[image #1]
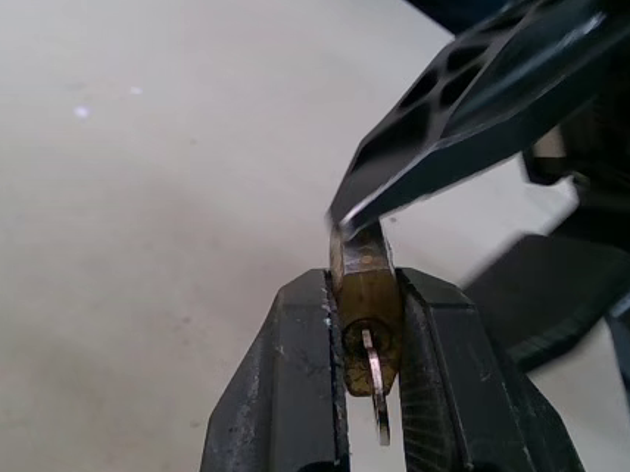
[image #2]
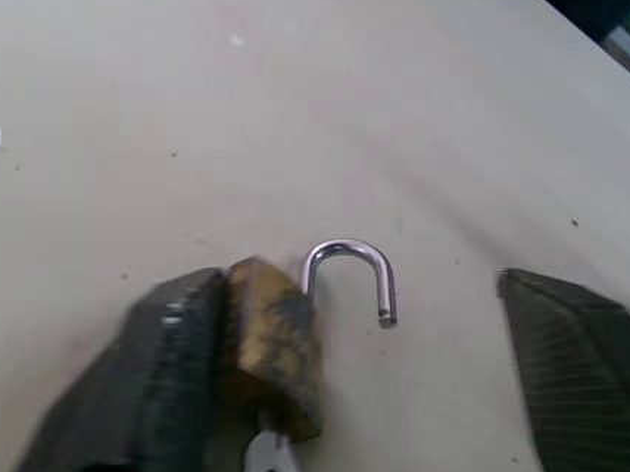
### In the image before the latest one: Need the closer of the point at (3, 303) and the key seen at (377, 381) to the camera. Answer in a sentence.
It looks like the key seen at (377, 381) is nearer.

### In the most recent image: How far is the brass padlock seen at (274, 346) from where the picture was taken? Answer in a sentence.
Its depth is about 0.097 m.

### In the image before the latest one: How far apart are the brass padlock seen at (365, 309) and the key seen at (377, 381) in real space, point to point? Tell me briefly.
Close to 0.011 m.

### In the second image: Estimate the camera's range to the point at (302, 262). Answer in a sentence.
The depth is 0.130 m.

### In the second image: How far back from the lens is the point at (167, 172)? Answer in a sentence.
That's 0.123 m.

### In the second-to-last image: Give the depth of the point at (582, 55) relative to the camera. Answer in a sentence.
It's about 0.098 m away.

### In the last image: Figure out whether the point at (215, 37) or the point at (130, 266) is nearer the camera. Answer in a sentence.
That would be the point at (130, 266).

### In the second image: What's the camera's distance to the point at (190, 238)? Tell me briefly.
Depth: 0.113 m.

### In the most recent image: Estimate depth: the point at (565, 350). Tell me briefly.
Estimated at 0.078 m.

